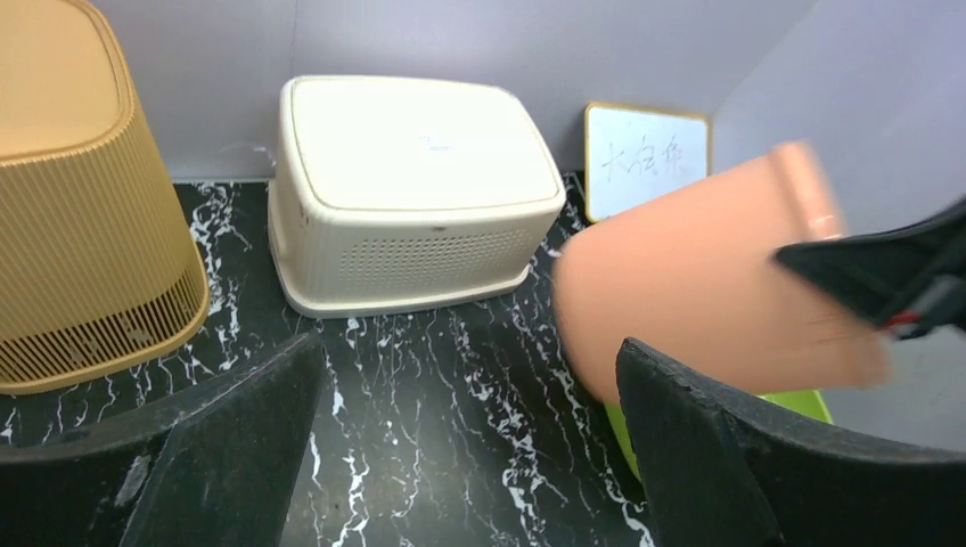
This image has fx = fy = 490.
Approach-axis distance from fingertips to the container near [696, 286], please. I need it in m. 0.180 m
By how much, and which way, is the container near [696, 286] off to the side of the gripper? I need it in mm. 188 mm to the right
